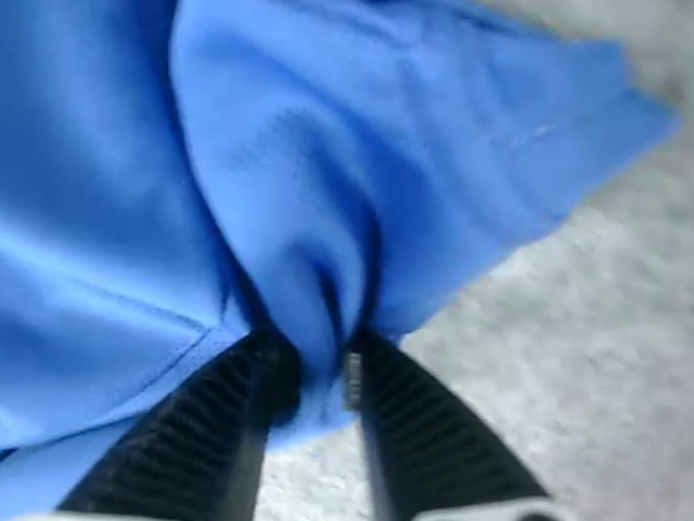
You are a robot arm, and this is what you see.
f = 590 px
the spot at pixel column 664, row 157 distance from viewpoint (mm): 108
distance from the spot at pixel column 85, row 493 to the spot at pixel column 312, row 454 (mm): 115
the spot at pixel column 686, row 239 → the spot at pixel column 348, row 441 length (mm): 111
camera-to-spot at pixel column 686, row 239 distance (mm): 120
the spot at pixel column 602, row 343 ↔ the spot at pixel column 637, row 329 distance (mm): 9
nearest pick (the spot at pixel column 348, row 441, the spot at pixel column 85, row 493): spot at pixel column 85, row 493
camera range to the spot at pixel column 637, row 329 (mm): 139
